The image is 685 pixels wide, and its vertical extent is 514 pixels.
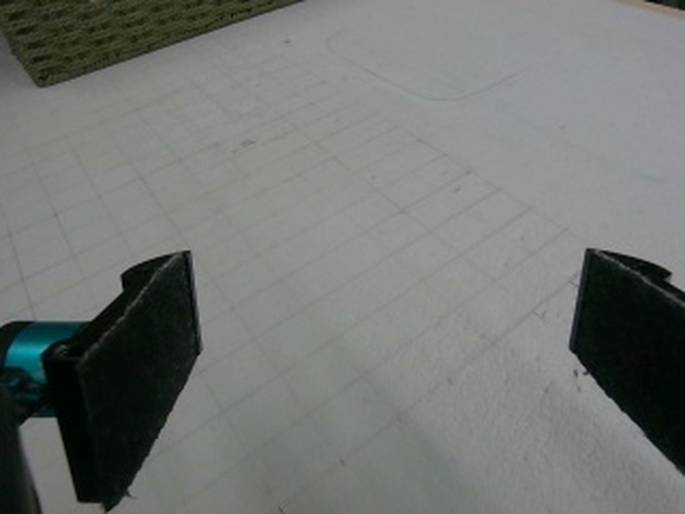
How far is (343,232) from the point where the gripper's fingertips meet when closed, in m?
0.11

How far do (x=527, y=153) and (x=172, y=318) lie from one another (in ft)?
0.73

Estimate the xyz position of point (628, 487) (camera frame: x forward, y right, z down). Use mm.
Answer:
(141, 86, 70)

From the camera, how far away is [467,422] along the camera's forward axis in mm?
157

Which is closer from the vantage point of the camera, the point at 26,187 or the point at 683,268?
the point at 683,268

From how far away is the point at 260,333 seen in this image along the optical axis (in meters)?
0.19

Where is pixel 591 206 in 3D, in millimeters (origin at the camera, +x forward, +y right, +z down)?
(224, 119, -24)

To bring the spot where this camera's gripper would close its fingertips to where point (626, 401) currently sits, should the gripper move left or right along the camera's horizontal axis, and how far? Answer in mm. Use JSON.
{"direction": "right", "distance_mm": 46}

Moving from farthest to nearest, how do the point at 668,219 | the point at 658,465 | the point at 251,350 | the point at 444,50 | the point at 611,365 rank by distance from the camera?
the point at 444,50, the point at 668,219, the point at 251,350, the point at 658,465, the point at 611,365

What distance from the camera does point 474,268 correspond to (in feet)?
0.67

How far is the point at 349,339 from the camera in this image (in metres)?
0.18

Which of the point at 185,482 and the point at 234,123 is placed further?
the point at 234,123

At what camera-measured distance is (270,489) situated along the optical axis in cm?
14.6

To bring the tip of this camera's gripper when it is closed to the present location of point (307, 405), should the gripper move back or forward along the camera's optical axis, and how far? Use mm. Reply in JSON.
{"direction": "forward", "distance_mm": 52}

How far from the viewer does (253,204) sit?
24.1 cm

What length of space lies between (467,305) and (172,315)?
0.13 m

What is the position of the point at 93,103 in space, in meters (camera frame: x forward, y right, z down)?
(0.330, -0.180, -0.110)

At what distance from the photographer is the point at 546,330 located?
0.18 m

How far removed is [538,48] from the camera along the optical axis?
13.43 inches

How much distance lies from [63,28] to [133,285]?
350 mm

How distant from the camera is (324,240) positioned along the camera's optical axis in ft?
0.72

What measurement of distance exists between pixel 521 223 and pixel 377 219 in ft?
0.22

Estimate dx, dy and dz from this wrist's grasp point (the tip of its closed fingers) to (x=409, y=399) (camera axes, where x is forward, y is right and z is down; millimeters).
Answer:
(52, 17, 42)

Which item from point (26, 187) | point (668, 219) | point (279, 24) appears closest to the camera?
point (668, 219)

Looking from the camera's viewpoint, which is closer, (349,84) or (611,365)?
(611,365)

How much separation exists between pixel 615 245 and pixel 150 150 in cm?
25.7
